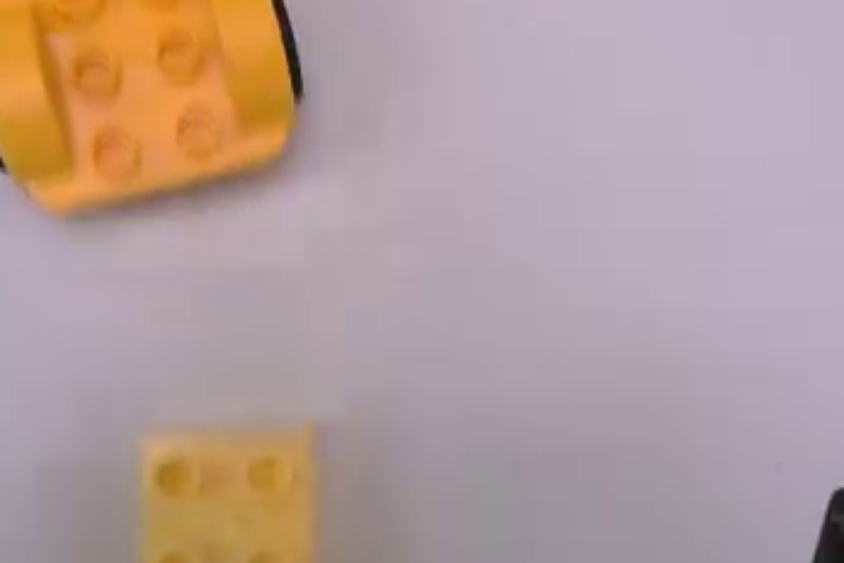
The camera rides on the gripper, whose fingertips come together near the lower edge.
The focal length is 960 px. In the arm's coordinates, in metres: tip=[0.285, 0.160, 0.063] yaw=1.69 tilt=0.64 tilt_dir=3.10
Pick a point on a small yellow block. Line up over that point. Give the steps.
Small yellow block: pixel (226, 556)
Spot straight below the gripper: (304, 473)
Gap right in the image ≈ -0.014 m
Gap up in the image ≈ -0.014 m
Image right, in the arm's axes = (cos(yaw), sin(yaw)) = (cos(1.69), sin(1.69)) = (-0.119, 0.993)
Image up, in the arm's axes = (-sin(yaw), cos(yaw)) = (-0.993, -0.119)
Move = gap right * image right + gap up * image up = -0.014 * (-0.119, 0.993) + (-0.014) * (-0.993, -0.119) = (0.016, -0.012) m
Target = tip + move = (0.285, 0.160) + (0.016, -0.012) = (0.301, 0.148) m
Distance to move = sqrt(0.016^2 + (-0.012)^2) = 0.02000 m
Already lined up (within 0.02 m)? 0.02000 >= 0.02, so no
